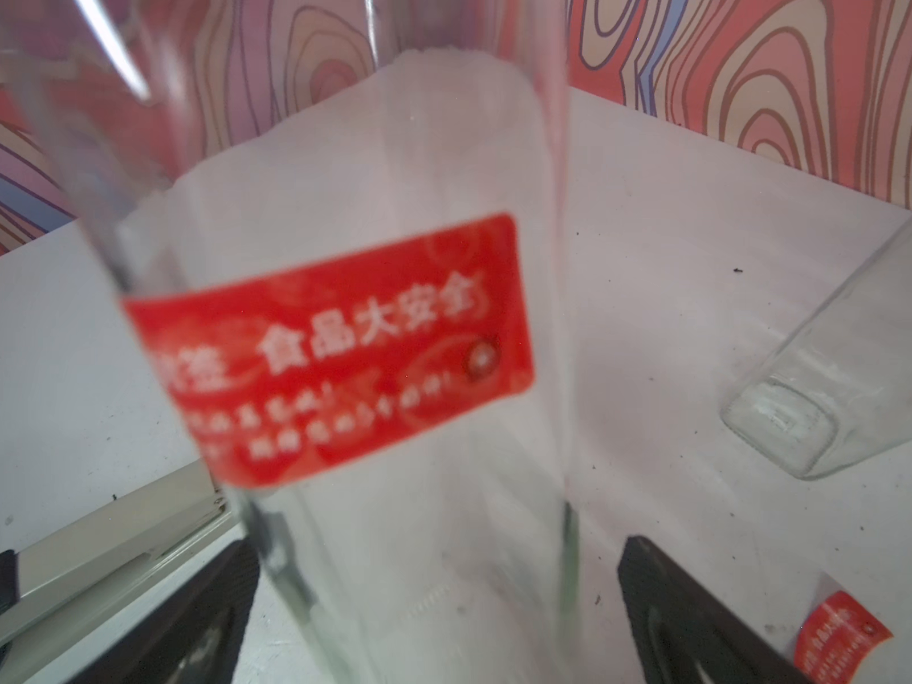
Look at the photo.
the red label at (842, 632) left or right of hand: right
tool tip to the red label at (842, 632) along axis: 4 centimetres
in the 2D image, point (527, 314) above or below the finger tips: above
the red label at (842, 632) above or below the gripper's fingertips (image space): below
